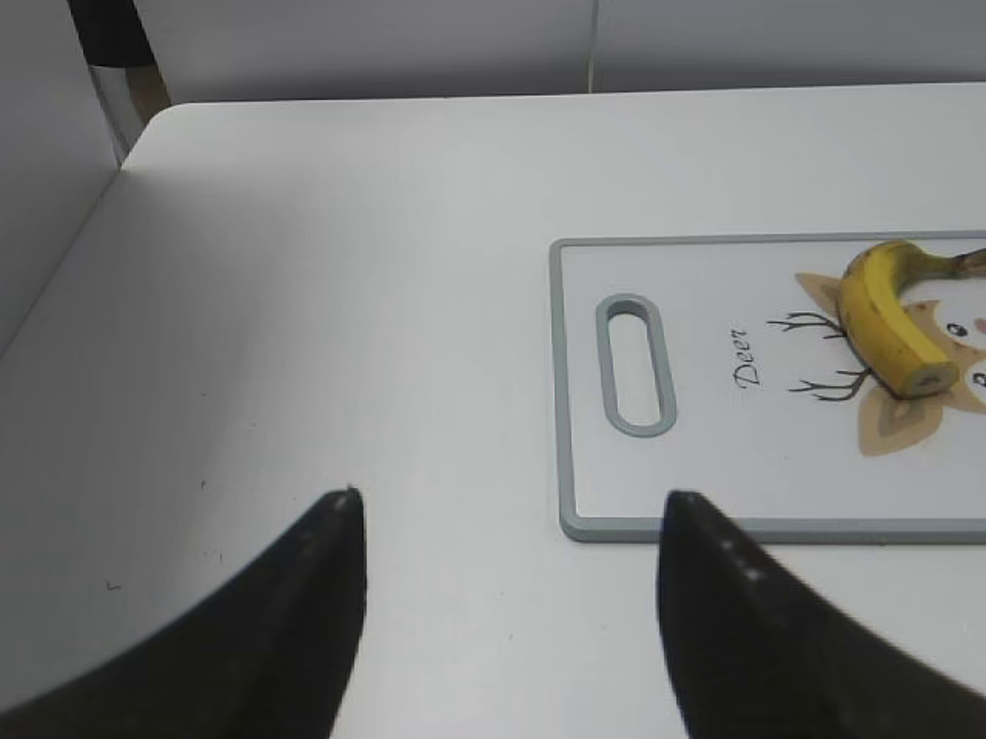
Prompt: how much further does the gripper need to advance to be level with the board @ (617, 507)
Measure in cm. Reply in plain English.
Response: In the pointing direction, the distance still to close between the jaws and the board @ (617, 507) is 23.3 cm.

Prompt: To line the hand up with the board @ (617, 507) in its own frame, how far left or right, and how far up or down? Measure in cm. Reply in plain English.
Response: In the end effector's frame, pointing the fingers straight at the board @ (617, 507) calls for a shift of 5.8 cm right and 14.1 cm down.

